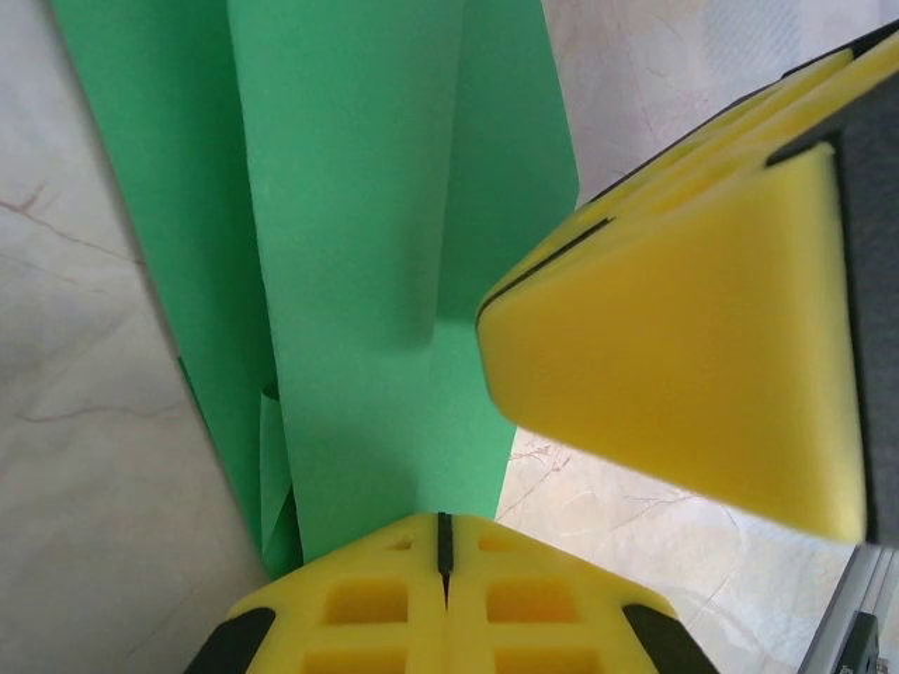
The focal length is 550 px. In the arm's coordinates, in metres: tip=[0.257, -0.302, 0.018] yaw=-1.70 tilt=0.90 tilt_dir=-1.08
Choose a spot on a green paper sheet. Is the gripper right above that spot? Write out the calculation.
Green paper sheet: pixel (391, 132)
Going straight down, the gripper lands at: (420, 538)
Offset right in the picture ≈ -0.015 m
Offset up in the picture ≈ 0.065 m
Picture right, in the arm's axes = (cos(yaw), sin(yaw)) = (cos(-1.70), sin(-1.70)) = (-0.129, -0.992)
Picture up, in the arm's axes = (-sin(yaw), cos(yaw)) = (0.992, -0.129)
Move = offset right × picture right + offset up × picture up = -0.015 × (-0.129, -0.992) + 0.065 × (0.992, -0.129) = (0.066, 0.006) m
New position = tip + move = (0.257, -0.302) + (0.066, 0.006) = (0.323, -0.296) m
Distance to move = √(0.066² + 0.006²) = 0.066 m
Lined up (within 0.02 m)? 0.066 ≥ 0.02, so no
